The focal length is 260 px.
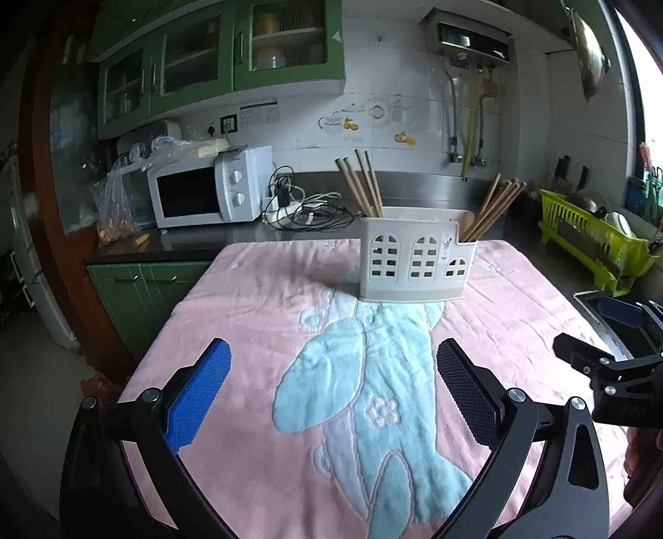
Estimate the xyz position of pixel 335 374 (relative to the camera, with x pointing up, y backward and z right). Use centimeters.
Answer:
(-12.8, -28.9, 0.1)

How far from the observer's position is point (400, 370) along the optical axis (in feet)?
0.95

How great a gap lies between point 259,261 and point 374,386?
1.258ft

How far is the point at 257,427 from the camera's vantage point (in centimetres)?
22.3

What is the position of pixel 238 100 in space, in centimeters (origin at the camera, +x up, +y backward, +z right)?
(68.1, -82.4, -39.0)

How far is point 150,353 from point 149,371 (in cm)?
3.8

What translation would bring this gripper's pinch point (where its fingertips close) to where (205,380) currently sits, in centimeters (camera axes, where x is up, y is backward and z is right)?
(-0.9, 4.6, -5.0)

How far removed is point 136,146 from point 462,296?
4.409 feet

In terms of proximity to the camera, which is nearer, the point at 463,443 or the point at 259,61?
the point at 463,443

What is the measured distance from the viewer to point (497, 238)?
0.70 metres

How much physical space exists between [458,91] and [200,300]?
4.160 feet

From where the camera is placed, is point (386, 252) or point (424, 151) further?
point (424, 151)

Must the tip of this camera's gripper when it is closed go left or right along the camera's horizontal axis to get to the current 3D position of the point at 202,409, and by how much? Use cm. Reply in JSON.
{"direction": "left", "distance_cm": 5.0}

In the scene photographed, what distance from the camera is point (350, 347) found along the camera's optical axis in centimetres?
32.8

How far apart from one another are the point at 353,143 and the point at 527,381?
1058mm

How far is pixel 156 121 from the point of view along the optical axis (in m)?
0.77

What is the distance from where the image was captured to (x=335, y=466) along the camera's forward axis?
0.19 m

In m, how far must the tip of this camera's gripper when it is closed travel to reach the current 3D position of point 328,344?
0.21

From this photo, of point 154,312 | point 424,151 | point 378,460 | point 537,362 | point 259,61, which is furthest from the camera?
point 424,151

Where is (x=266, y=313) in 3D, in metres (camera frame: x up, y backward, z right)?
(-0.072, -0.394, -0.109)

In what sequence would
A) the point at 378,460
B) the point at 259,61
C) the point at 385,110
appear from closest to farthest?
the point at 378,460, the point at 259,61, the point at 385,110

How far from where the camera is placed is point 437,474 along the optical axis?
0.17 meters

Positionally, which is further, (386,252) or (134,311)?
(134,311)

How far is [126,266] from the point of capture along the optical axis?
0.70 m

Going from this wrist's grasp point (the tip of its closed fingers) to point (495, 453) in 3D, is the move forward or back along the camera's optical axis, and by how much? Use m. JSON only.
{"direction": "back", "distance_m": 0.090}

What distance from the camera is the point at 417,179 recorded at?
1.07 metres

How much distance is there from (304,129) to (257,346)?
38.19 inches
